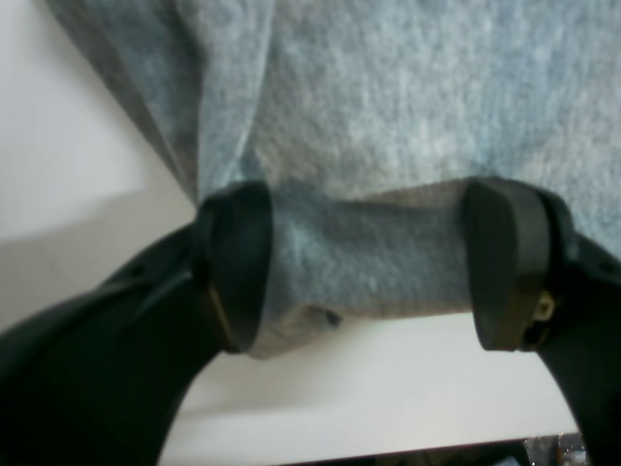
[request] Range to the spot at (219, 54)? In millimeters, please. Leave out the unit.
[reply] 95
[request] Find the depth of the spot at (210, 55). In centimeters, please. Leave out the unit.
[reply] 9.6
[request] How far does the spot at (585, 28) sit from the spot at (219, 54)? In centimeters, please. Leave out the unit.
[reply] 8.8
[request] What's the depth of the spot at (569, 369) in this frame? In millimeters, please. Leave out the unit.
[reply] 73
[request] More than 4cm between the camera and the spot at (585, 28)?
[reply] yes
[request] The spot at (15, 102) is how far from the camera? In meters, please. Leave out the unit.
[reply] 0.139
